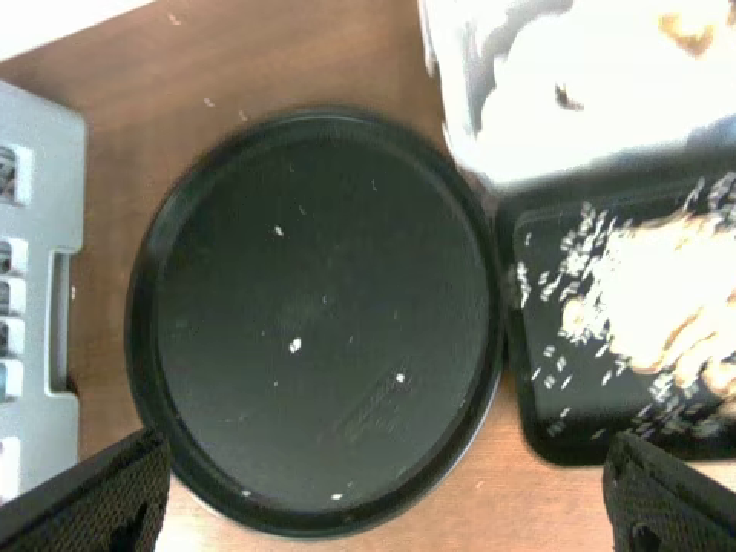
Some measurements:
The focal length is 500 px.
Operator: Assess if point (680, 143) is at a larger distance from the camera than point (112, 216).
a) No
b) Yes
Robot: a) No
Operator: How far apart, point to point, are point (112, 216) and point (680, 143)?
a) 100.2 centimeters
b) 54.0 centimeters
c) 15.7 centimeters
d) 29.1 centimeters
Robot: b) 54.0 centimeters
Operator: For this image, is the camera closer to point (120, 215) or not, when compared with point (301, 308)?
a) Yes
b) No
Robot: b) No
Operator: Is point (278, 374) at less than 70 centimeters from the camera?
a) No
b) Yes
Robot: b) Yes
